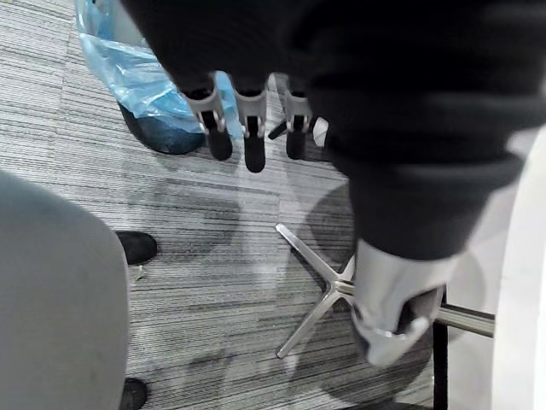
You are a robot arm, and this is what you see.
viewer distance to the point at column 226, row 319: 58.9 cm
range the point at column 9, row 389 to the point at column 512, row 282: 25.1 cm
which nearer the point at column 226, row 143 vs the point at column 27, row 344: The point at column 27, row 344
the point at column 9, row 389 vs the point at column 512, row 282 nearer camera: The point at column 9, row 389
the point at column 220, row 274 depth: 59.0 cm
depth of the point at column 287, row 218: 68.0 cm
